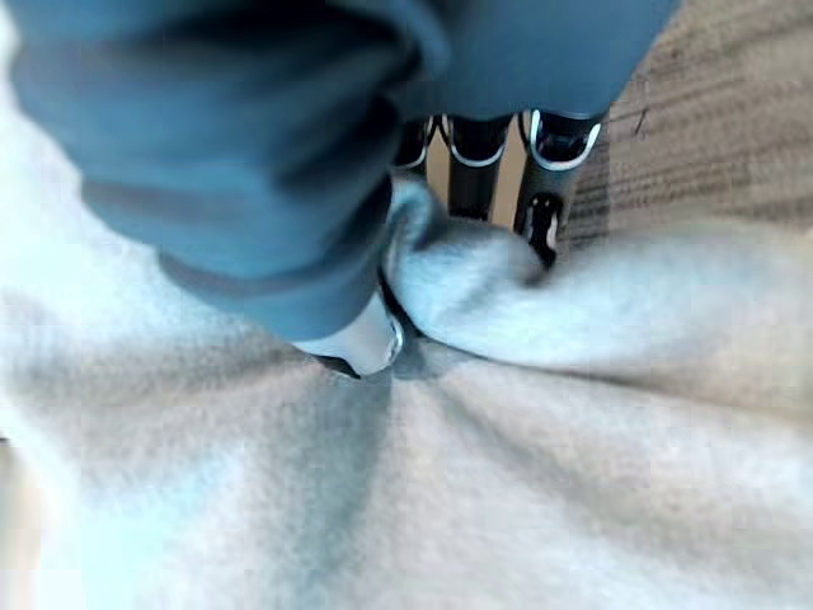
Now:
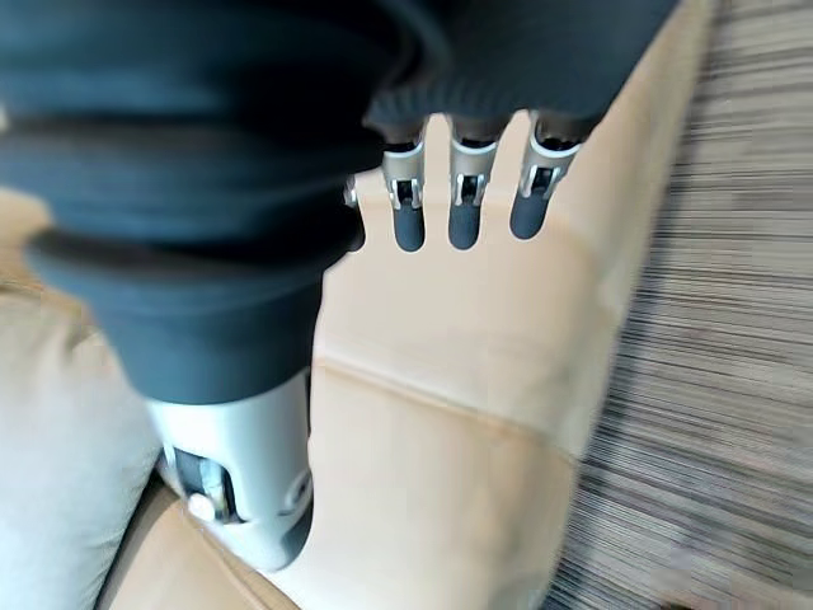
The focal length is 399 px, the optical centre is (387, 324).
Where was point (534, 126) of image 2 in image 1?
on the gripper
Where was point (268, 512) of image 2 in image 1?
moved
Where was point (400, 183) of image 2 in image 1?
moved
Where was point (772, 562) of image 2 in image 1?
out of view
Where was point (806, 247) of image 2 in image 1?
out of view
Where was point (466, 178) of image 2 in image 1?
moved
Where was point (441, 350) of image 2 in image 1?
out of view
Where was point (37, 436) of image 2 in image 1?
out of view
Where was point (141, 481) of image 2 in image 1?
out of view
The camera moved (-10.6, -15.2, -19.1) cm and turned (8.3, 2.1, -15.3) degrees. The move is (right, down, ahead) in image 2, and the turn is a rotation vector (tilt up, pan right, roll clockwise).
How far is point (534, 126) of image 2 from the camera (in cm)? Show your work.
In image 1: it moves with the camera, so can't triangulate
Depth ~ 11.7 cm
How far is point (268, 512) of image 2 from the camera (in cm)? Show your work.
In image 1: it moved, so can't triangulate
Depth ~ 7.4 cm
